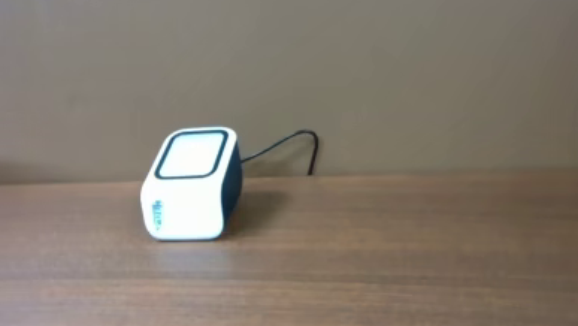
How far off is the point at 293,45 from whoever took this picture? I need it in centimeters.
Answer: Roughly 59.3 cm.
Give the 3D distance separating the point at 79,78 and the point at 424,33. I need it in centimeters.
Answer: Roughly 45.2 cm.
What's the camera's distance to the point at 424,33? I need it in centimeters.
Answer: About 55.0 cm.
